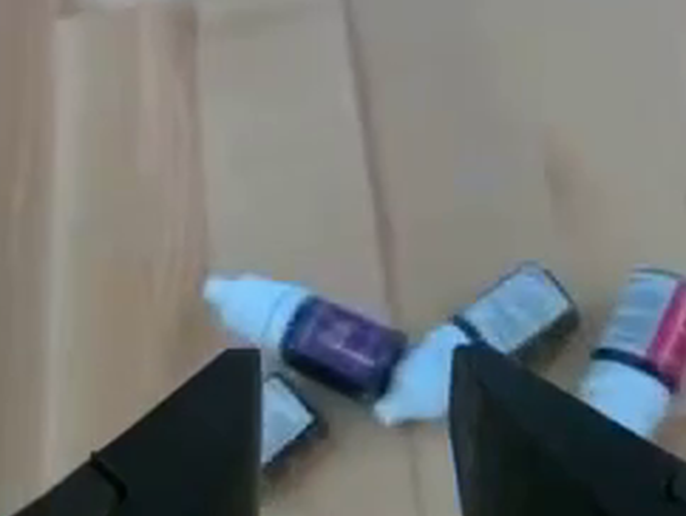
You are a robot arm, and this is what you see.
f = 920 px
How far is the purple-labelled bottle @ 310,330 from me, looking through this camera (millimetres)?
Roughly 206 mm from the viewpoint.
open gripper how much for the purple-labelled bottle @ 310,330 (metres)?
It measures about 0.016 m.
